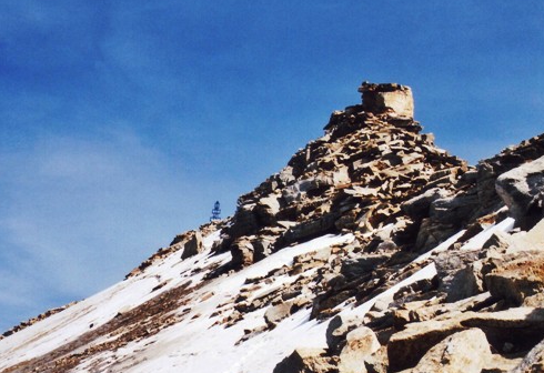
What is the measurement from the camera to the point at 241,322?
781 inches

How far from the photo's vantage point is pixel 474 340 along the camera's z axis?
540 cm

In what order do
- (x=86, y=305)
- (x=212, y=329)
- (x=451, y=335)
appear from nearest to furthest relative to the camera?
(x=451, y=335) < (x=212, y=329) < (x=86, y=305)

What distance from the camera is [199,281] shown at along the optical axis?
3721cm

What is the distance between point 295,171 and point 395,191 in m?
19.8

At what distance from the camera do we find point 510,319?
5.65 metres

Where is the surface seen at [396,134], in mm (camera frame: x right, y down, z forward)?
(11771, -4863, 50452)

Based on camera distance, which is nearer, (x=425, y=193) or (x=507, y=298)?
(x=507, y=298)

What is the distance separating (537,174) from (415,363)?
347 inches

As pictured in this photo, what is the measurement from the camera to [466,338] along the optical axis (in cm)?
540

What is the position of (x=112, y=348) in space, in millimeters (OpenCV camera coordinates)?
(-7609, 7736, 26055)

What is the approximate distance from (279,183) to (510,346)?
159ft

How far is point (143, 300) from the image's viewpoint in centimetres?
3904

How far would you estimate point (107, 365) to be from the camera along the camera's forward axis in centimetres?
2217

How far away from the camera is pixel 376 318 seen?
31.4 ft

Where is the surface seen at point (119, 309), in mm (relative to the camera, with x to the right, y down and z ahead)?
(-11087, 8939, 39685)

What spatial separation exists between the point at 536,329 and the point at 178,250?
60624 mm

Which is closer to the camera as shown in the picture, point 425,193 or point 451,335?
point 451,335

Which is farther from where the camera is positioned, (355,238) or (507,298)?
(355,238)

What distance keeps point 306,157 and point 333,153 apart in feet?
15.7

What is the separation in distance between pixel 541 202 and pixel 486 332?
7.33 m

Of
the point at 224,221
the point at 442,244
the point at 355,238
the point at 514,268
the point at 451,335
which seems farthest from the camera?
the point at 224,221

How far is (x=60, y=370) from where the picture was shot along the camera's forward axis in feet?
85.5
